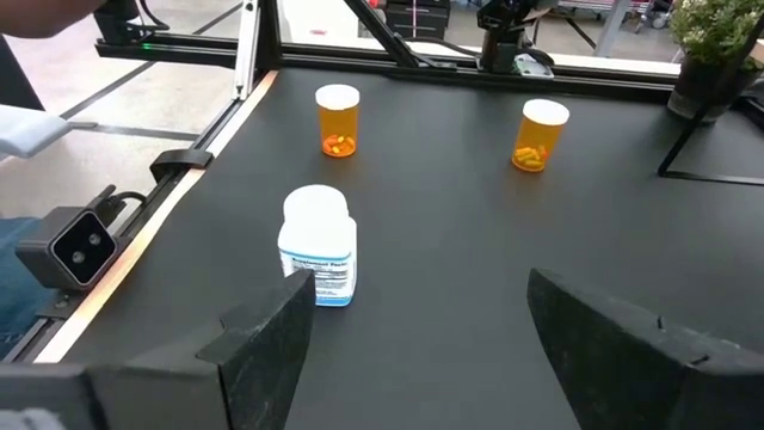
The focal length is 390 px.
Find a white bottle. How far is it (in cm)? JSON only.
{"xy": [316, 234], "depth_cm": 24.3}
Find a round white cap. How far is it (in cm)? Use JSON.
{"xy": [338, 96], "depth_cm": 40.3}
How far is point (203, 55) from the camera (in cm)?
60.4
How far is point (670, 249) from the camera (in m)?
0.348
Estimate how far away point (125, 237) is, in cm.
32.9
